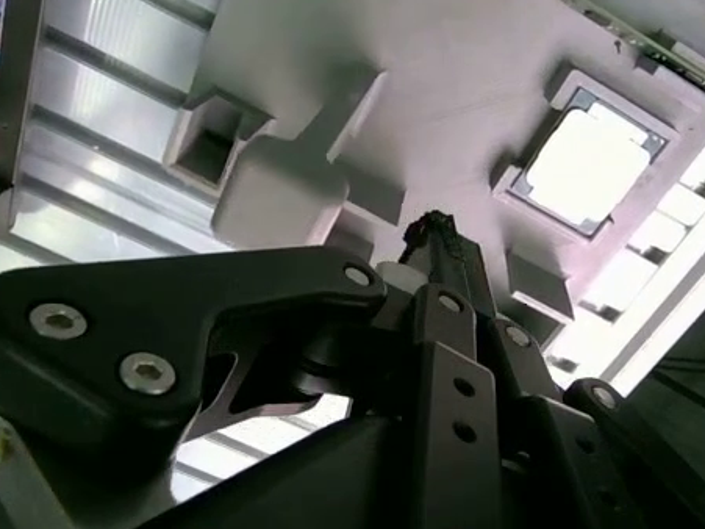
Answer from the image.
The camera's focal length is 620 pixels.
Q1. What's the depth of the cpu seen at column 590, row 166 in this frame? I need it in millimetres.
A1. 267mm

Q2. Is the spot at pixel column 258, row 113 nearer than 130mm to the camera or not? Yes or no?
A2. no

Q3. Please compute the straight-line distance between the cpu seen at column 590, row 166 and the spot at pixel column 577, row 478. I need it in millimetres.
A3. 212mm

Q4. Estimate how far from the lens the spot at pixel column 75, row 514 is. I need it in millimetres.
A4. 69mm

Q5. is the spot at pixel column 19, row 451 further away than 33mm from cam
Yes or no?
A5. yes

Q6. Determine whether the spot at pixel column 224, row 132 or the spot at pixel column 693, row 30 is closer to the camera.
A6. the spot at pixel column 693, row 30

